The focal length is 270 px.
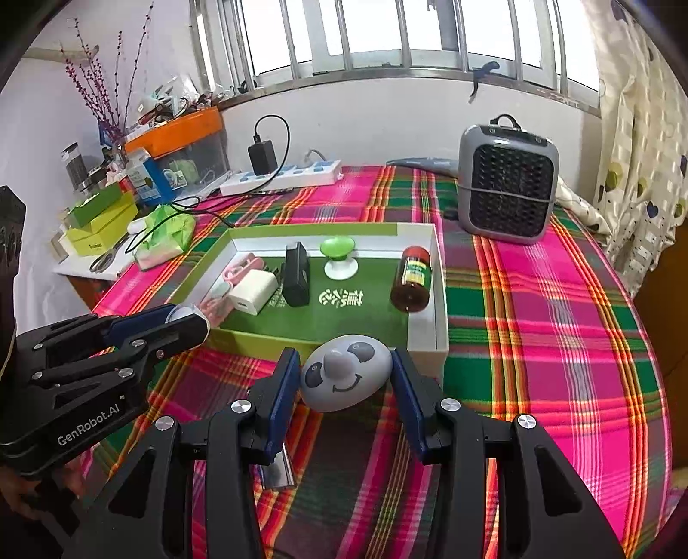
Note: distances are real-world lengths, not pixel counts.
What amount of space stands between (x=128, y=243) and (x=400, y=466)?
640 mm

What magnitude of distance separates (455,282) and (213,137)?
2.363 feet

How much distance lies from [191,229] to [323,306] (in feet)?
0.97

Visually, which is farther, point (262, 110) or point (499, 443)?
point (262, 110)

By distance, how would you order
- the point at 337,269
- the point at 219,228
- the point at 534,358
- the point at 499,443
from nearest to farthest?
the point at 499,443, the point at 534,358, the point at 337,269, the point at 219,228

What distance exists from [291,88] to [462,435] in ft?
2.43

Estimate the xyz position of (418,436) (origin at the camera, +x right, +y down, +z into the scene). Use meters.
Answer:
(0.023, 0.045, 0.069)

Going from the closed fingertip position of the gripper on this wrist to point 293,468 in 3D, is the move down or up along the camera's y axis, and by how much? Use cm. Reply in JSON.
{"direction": "down", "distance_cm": 7.6}

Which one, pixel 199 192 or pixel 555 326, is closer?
pixel 555 326

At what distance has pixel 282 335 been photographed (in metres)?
0.21

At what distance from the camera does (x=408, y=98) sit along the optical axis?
48.6 centimetres

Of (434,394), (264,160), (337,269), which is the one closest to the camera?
(434,394)

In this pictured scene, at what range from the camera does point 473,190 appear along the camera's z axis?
0.24 m

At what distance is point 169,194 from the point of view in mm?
586

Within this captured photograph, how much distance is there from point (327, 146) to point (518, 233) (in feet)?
1.76

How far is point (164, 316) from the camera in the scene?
0.474ft

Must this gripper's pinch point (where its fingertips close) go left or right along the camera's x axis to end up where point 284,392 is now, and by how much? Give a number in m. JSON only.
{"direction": "left", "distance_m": 0.022}

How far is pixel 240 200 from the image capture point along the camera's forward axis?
0.46 metres

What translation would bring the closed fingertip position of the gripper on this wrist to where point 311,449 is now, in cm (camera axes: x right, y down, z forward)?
(-2.1, 6.5, 1.6)

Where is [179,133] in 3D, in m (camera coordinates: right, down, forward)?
(-0.397, -0.381, 0.474)

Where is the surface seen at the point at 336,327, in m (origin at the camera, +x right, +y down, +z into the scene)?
(-0.005, 0.031, 0.214)

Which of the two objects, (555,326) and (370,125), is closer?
(555,326)

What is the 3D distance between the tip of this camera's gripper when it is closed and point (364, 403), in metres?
0.06

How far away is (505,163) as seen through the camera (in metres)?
0.21

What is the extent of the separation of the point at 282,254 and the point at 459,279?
7.56 inches

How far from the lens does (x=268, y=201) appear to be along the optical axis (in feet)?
1.41

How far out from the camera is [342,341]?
121 millimetres
